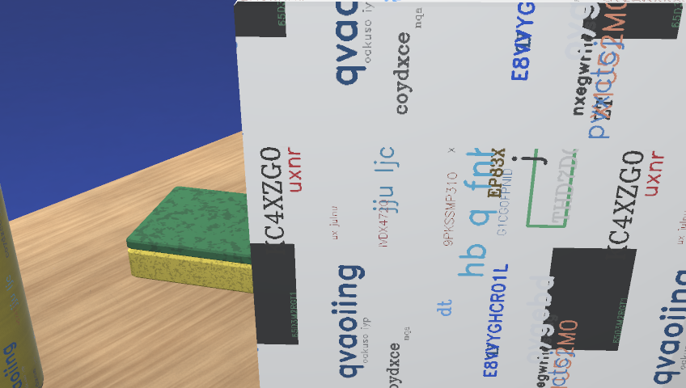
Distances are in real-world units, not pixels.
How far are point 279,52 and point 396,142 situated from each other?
3.4 cm

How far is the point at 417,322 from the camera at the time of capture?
0.689ft

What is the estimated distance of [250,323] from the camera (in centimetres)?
41.5

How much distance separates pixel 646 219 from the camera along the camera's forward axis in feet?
0.635

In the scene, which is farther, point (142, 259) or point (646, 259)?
point (142, 259)

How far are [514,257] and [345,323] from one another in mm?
47

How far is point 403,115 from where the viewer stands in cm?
18.3

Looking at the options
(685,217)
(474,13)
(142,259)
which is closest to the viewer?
(474,13)

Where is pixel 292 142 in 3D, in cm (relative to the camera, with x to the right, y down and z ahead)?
(-1.2, -1.2, 18.8)

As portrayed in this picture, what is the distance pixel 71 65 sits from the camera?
290.2cm

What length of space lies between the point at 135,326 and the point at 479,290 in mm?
255

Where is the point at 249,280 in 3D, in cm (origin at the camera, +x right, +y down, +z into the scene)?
(-5.0, 4.6, 43.3)

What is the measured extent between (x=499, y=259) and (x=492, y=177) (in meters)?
0.023

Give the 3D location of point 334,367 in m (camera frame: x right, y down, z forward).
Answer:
(-0.002, 0.047, 0.218)

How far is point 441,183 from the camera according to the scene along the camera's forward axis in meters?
0.191

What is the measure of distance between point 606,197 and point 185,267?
29.2 centimetres

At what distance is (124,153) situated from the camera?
2.230m

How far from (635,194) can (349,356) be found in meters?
0.084

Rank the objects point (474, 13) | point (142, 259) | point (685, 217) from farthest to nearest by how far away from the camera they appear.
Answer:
point (142, 259), point (685, 217), point (474, 13)

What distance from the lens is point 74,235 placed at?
1.626ft

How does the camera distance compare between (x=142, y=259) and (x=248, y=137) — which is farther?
(x=142, y=259)

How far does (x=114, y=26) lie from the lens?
3.351 m

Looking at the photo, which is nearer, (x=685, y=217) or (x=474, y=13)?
(x=474, y=13)
